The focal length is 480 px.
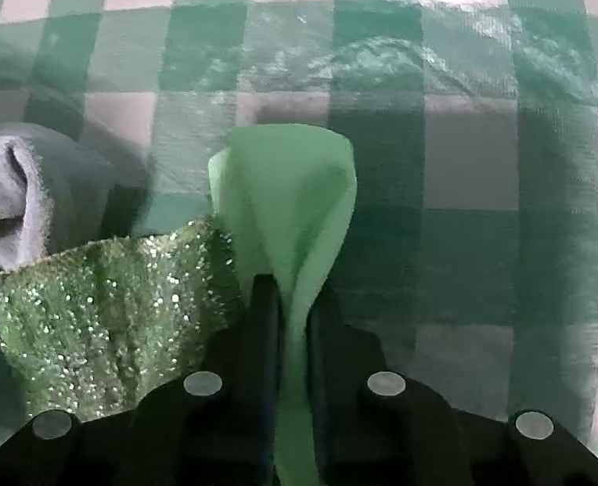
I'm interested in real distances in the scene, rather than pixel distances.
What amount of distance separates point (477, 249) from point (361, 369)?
0.065 meters

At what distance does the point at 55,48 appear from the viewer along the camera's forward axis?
0.163 m

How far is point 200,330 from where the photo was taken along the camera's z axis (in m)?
0.122

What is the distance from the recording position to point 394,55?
14.3cm

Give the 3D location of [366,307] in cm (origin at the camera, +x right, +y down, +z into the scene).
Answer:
(2.0, 1.9, 14.0)

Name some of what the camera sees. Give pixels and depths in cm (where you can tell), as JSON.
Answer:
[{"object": "pale green cloth", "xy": [300, 196], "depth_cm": 11.6}, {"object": "glittery green scrubber", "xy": [120, 306]}]

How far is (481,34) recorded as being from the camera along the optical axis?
13.8 cm

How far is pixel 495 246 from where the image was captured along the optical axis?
135 millimetres

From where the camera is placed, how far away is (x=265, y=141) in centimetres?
12.1

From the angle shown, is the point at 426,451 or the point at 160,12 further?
the point at 160,12

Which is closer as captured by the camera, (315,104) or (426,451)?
(426,451)

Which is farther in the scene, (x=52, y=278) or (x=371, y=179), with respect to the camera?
(x=371, y=179)

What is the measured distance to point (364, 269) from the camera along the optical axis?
0.141 meters

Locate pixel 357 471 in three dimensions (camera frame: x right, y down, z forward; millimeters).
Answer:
(9, 37, 72)

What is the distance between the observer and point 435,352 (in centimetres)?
13.5

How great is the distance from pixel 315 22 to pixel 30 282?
0.117m

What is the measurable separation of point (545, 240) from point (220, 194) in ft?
0.318
